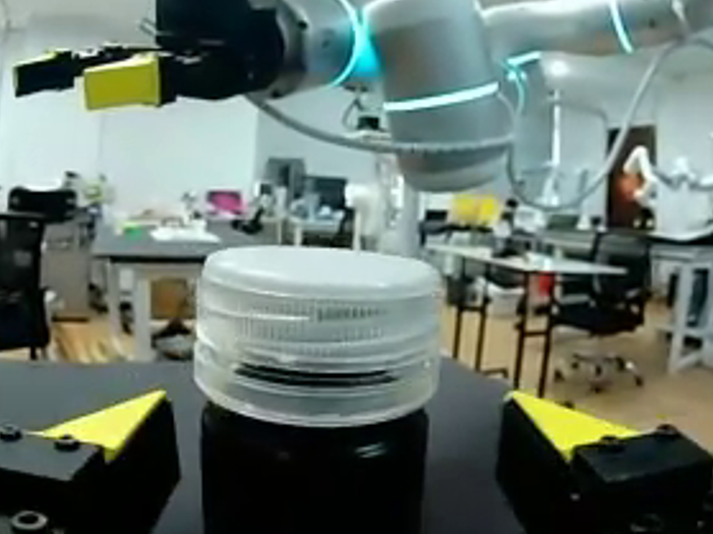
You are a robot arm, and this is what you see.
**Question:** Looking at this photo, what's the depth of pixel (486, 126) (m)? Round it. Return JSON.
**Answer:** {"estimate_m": 0.4}

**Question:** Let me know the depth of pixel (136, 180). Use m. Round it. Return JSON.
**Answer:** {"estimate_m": 3.3}

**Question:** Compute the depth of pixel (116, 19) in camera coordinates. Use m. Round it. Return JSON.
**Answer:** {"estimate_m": 2.9}

